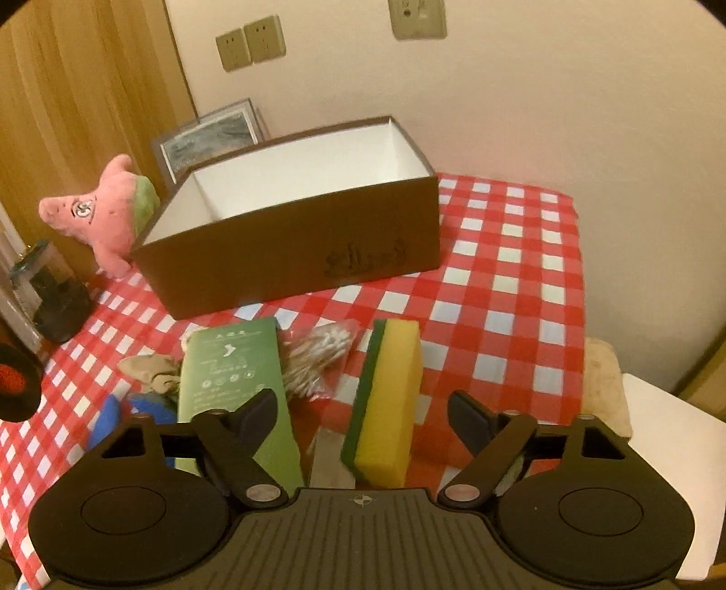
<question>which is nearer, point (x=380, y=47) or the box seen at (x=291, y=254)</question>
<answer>The box seen at (x=291, y=254), it seems.</answer>
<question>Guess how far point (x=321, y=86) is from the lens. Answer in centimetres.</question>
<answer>51.0cm.</answer>
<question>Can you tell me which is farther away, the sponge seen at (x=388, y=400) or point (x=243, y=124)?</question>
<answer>Point (x=243, y=124), it's more distant.</answer>
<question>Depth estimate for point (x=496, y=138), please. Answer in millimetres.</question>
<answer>Approximately 456mm.</answer>
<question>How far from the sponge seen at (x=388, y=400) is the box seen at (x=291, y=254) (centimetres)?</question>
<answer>I get 19.9cm.</answer>
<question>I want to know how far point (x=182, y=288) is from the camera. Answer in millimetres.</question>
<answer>It's roughly 355mm from the lens.</answer>
